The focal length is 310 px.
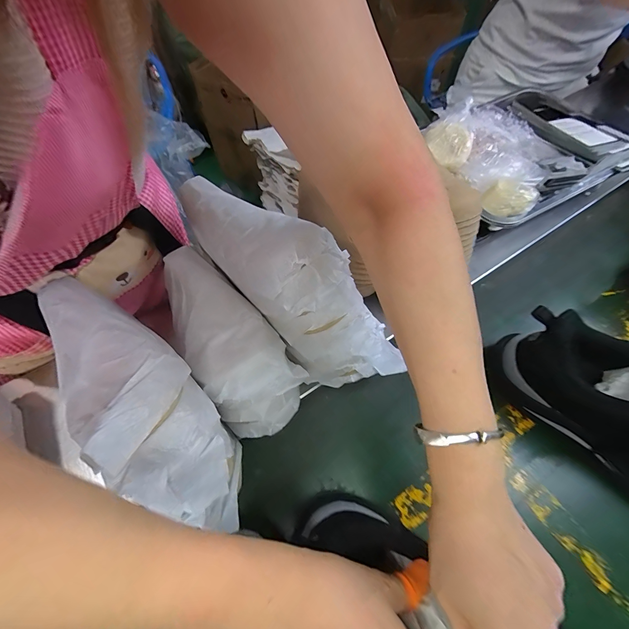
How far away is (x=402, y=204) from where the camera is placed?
0.619 ft

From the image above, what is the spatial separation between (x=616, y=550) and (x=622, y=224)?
503mm

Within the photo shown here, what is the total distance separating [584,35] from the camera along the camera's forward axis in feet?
2.204

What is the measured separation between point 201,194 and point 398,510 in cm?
42.4

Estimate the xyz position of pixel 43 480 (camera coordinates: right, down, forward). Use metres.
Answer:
(-0.147, 0.090, 0.168)

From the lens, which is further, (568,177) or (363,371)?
(568,177)

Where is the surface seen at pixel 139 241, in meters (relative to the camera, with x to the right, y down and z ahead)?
(-0.215, -0.089, 0.381)

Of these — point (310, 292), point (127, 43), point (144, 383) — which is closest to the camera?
point (127, 43)

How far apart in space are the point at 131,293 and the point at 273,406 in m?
0.257

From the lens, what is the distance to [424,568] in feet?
0.807

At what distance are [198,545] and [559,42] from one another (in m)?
1.082

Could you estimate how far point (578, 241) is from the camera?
1.758 ft

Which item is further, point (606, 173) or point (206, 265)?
point (606, 173)

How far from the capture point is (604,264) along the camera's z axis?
50.6cm

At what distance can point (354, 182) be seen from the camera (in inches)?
7.69

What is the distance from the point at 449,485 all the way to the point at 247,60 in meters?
0.270

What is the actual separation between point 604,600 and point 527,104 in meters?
0.786

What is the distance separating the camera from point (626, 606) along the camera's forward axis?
12.34 inches

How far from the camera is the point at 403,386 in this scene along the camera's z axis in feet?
1.423

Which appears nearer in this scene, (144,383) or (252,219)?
(144,383)

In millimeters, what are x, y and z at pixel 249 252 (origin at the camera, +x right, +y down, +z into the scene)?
(-60, -58, 287)

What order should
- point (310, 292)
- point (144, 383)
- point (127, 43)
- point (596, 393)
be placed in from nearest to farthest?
1. point (127, 43)
2. point (144, 383)
3. point (310, 292)
4. point (596, 393)

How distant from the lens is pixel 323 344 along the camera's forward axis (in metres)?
0.313
